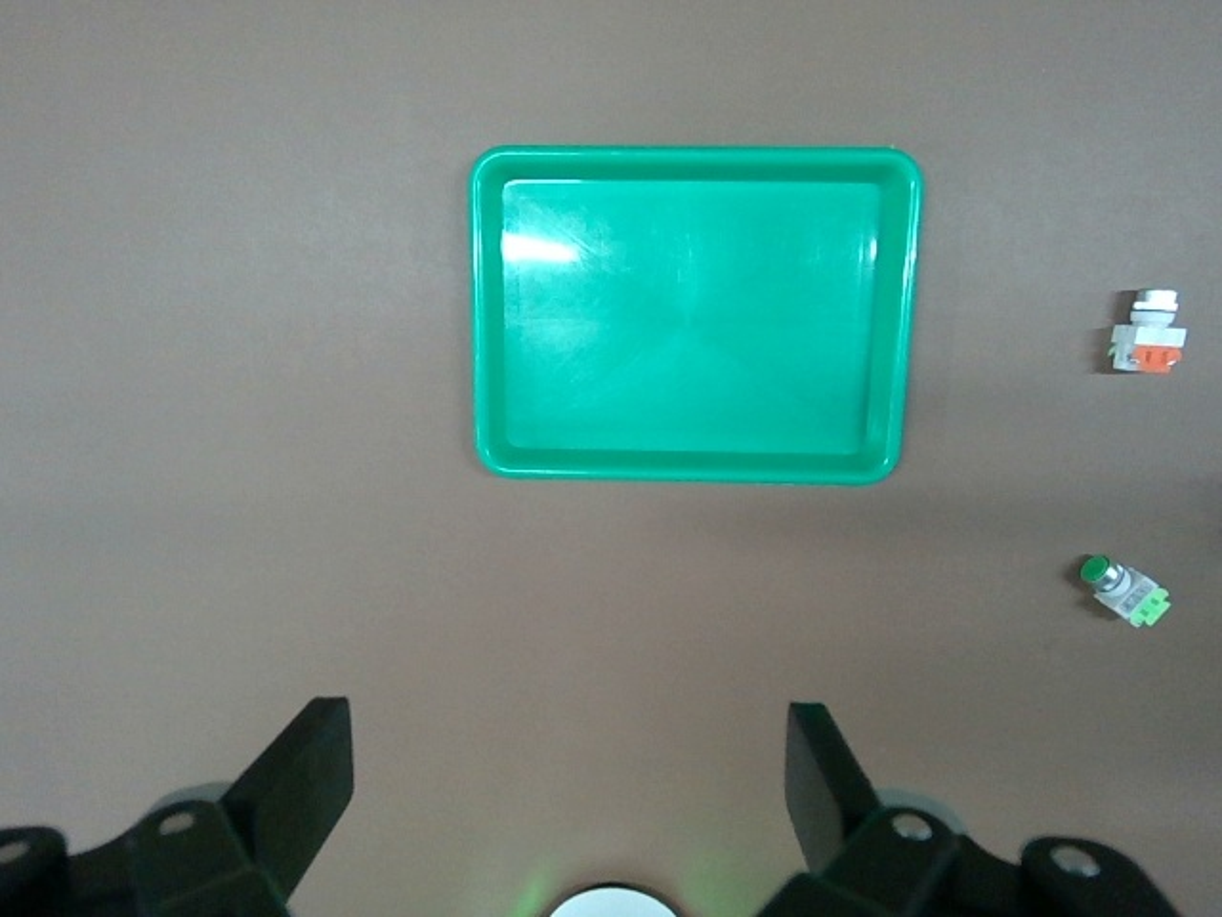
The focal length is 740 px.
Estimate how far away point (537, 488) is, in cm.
62.3
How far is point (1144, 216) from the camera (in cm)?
56.4
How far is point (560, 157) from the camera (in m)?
0.544
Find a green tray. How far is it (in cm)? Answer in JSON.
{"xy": [694, 314], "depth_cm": 58.8}
